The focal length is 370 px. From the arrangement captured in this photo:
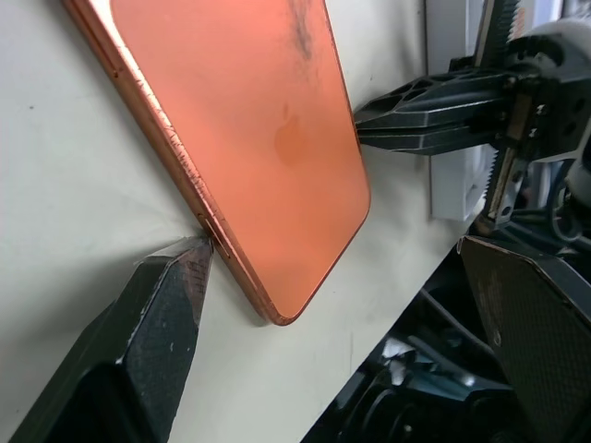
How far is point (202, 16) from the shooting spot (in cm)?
8.3

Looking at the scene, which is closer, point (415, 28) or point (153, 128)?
point (153, 128)

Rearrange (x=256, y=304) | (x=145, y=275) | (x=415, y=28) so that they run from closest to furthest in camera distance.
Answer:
(x=145, y=275) → (x=256, y=304) → (x=415, y=28)

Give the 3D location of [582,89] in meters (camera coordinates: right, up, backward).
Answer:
(0.111, 0.051, -0.139)

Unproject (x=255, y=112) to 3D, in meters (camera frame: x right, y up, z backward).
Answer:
(-0.011, 0.030, -0.099)

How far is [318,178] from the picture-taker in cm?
12.7

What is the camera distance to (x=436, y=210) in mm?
237

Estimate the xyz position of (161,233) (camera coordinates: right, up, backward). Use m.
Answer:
(-0.034, -0.003, -0.093)

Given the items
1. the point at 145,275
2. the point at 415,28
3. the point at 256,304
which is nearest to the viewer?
the point at 145,275

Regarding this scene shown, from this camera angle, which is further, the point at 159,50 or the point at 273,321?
the point at 273,321

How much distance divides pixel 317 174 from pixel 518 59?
112mm

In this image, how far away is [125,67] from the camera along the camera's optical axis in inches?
2.90

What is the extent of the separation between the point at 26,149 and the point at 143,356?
47 mm

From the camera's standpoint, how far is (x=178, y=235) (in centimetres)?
9.6

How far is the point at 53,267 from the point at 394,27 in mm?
162

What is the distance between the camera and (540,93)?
0.464 feet

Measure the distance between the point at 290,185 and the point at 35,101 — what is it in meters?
0.067

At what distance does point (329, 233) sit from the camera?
137 mm

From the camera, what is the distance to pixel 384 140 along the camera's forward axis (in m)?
0.144

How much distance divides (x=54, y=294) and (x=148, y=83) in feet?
0.164

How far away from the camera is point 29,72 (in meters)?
0.068

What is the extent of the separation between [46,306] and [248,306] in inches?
2.22

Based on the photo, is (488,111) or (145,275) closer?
(145,275)
